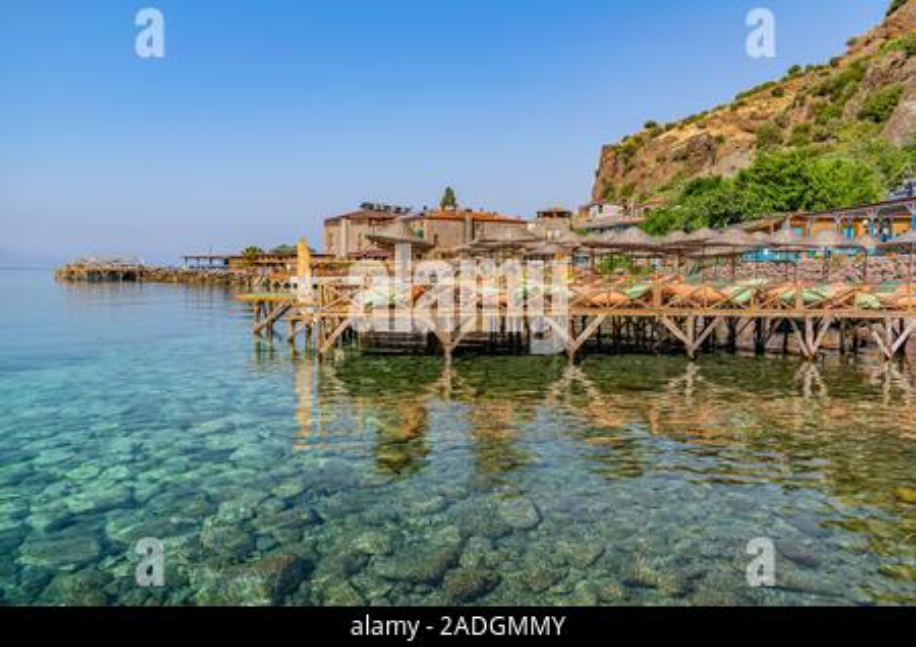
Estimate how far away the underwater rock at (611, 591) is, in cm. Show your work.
Endpoints: (598, 593), (626, 593)
Physical size ≈ 32.1 cm
Apparent size = 626 - 598 = 28 px
Focal length ≈ 600 px
Distance from the camera = focal length × physical size / apparent size = 600 × 32.1 / 28 = 687.9 cm
